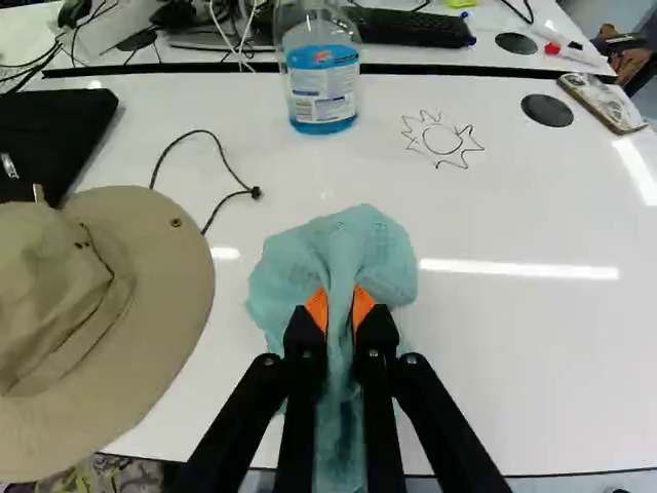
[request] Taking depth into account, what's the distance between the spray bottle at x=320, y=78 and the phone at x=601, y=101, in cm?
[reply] 50.6 cm
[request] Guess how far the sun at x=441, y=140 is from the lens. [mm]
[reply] 391 mm
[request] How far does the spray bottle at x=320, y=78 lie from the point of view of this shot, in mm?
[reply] 321 mm
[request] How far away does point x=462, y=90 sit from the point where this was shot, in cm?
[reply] 44.6 cm
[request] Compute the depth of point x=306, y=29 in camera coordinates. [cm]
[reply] 28.2 cm
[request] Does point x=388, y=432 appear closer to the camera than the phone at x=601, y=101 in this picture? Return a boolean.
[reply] true
